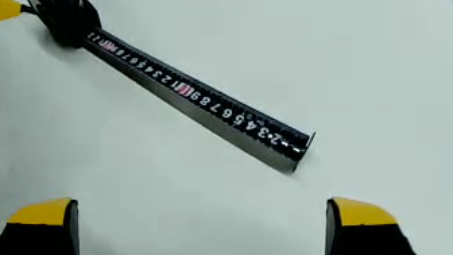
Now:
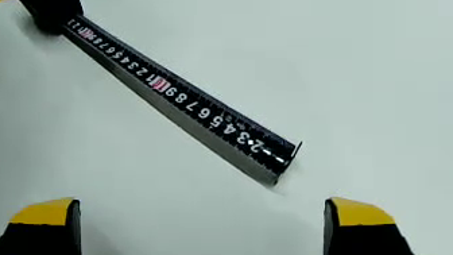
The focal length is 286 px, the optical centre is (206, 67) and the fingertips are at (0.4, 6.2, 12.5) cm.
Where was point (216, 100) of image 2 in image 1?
[236, 101]
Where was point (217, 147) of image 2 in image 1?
[241, 143]
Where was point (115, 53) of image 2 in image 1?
[138, 63]
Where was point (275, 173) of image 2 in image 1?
[294, 161]
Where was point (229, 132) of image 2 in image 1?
[251, 129]
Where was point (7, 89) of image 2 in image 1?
[25, 101]
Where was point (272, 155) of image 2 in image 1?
[289, 146]
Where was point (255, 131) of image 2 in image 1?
[273, 126]
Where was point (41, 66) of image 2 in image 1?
[61, 78]
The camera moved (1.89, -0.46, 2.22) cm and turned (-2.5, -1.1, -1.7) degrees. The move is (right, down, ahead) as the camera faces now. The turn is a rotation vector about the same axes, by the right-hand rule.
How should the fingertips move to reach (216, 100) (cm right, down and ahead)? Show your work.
In image 1: (236, 101)
Lens distortion: small
Without the rotation = (236, 101) rotated by (2.5, 1.1, 1.7) degrees = (241, 89)
Parallax in x = 241 - 216 = 25 px
Pixels from centre = 241 - 206 = 35 px
Depth = (focal length * move right - pixels from centre * move ahead) / parallax = (286 * 1.89 - 35 * 2.22) / 25 = (540.54 - 77.7) / 25 = 462.84 / 25 = 18.5 cm
Right of the camera = (x - centre x) * depth / focal length = (216 - 206) * 18.5 / 286 = 0.6 cm
Down from the camera = (y - centre y) * depth / focal length = (100 - 67) * 18.5 / 286 = 2.1 cm
From the fingertips = (right, down, depth) - fingertips = (0.6, 2.1, 18.5) - (0.4, 6.2, 12.5) = (0.2, -4.1, 6.0) cm
Between the fingers? no
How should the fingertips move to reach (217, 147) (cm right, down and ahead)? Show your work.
In image 1: (241, 143)
Lens distortion: small
Without the rotation = (241, 143) rotated by (2.5, 1.1, 1.7) degrees = (244, 131)
Parallax in x = 244 - 217 = 27 px
Pixels from centre = 244 - 206 = 38 px
Depth = (focal length * move right - pixels from centre * move ahead) / parallax = (286 * 1.89 - 38 * 2.22) / 27 = (540.54 - 84.36) / 27 = 456.18 / 27 = 16.9 cm
Right of the camera ~ 0.7 cm
Down from the camera ~ 4.9 cm
From the fingertips = (right, down, depth) - fingertips = (0.7, 4.9, 16.9) - (0.4, 6.2, 12.5) = (0.3, -1.3, 4.4) cm
Between the fingers? no
